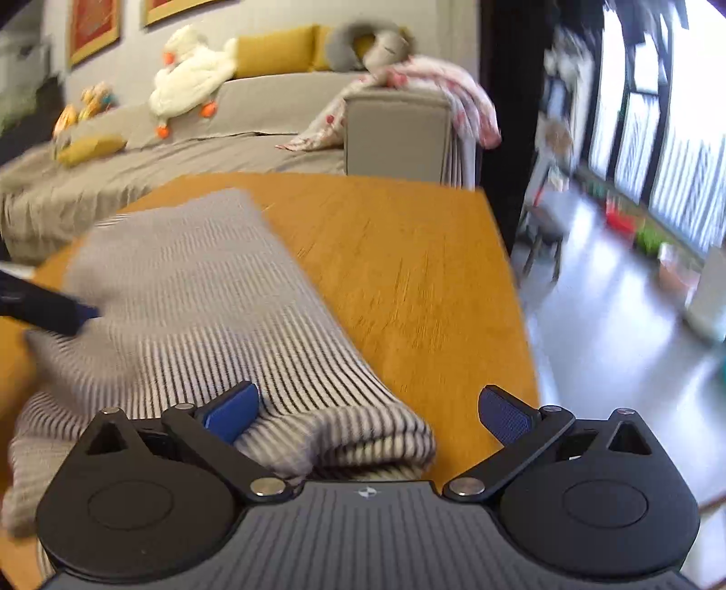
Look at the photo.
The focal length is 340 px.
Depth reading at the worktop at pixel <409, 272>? around 275 mm
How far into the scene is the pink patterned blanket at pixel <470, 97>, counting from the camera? around 734 mm
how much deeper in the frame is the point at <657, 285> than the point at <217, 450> around 1281 mm
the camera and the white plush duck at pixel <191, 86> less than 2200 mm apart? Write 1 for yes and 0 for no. 1
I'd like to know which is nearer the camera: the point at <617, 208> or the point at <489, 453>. the point at <489, 453>
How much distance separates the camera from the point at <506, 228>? around 1325 mm
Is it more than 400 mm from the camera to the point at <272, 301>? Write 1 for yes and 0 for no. 0
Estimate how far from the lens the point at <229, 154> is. around 937 mm
